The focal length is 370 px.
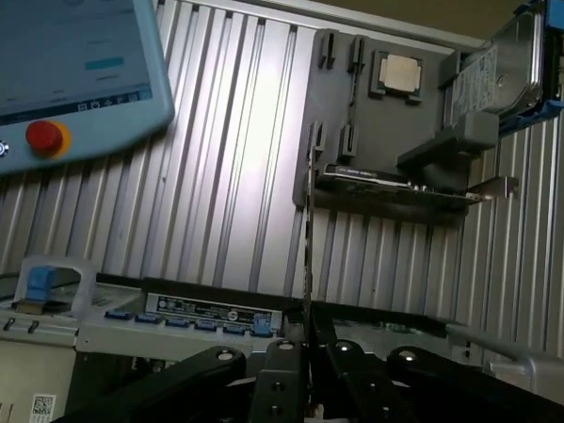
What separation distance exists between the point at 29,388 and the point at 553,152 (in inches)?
23.50

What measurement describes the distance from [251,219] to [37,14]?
0.31 m

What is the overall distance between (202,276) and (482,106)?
1.107 feet

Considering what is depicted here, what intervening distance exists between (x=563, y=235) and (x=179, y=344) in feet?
1.59

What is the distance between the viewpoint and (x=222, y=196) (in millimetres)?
415

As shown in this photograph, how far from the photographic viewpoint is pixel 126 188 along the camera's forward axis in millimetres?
402

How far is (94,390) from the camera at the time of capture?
0.913ft

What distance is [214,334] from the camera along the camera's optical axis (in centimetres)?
25.3

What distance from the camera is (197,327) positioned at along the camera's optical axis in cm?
26.7

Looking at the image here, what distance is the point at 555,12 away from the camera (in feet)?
1.01

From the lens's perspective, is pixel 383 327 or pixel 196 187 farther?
pixel 196 187

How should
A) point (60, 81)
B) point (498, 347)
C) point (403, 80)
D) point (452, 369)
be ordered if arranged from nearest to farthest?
point (452, 369) → point (498, 347) → point (60, 81) → point (403, 80)

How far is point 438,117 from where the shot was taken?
450mm

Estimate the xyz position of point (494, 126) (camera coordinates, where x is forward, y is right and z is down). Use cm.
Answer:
(30.7, 17.7, -7.0)

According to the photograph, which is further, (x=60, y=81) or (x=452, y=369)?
(x=60, y=81)

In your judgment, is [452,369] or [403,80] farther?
[403,80]

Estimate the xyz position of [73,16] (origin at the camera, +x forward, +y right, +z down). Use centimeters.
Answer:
(37.8, -21.7, -20.3)

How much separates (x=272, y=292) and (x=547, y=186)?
1.229 feet

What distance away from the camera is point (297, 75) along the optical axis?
441 mm

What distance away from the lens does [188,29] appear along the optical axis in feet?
1.42

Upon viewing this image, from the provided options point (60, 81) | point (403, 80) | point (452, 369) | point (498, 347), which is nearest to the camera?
point (452, 369)

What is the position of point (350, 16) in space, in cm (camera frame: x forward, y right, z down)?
(45.7, 8.5, -24.2)

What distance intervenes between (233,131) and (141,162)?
0.11 m
